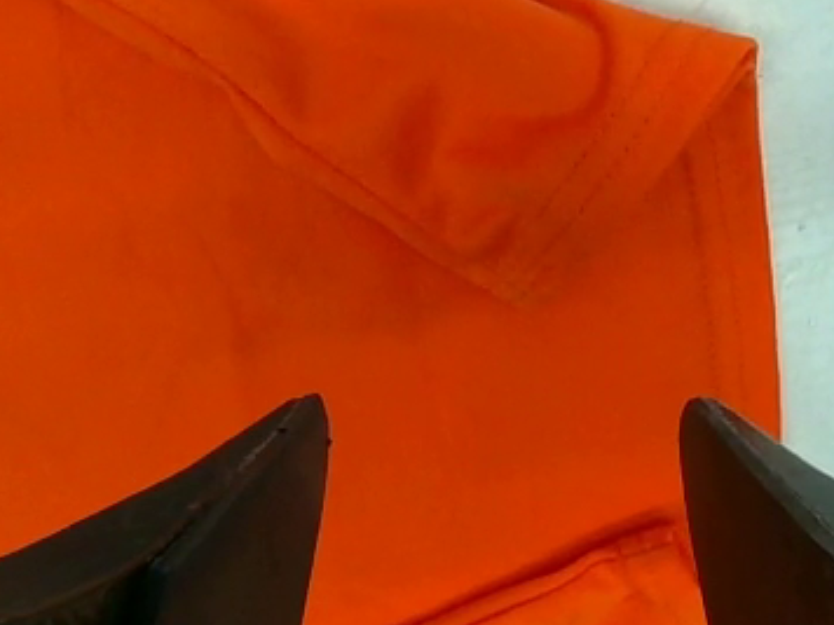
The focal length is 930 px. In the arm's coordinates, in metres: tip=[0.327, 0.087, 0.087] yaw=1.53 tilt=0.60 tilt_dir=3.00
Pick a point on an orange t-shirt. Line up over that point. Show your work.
Orange t-shirt: at (130, 155)
Going straight down, the gripper lands at: (483, 294)
Error right in the image ≈ -0.079 m
Error up in the image ≈ 0.035 m
Image right, in the arm's axes = (cos(yaw), sin(yaw)) = (cos(1.53), sin(1.53)) = (0.041, 0.999)
Image up, in the arm's axes = (-sin(yaw), cos(yaw)) = (-0.999, 0.041)
Move = error right × image right + error up × image up = -0.079 × (0.041, 0.999) + 0.035 × (-0.999, 0.041) = (-0.038, -0.077) m
Goal = tip + move = (0.327, 0.087) + (-0.038, -0.077) = (0.289, 0.010) m
Length of the move = √((-0.038)² + (-0.077)²) = 0.086 m
Lined up before moving (within 0.02 m)? 0.086 ≥ 0.02, so no
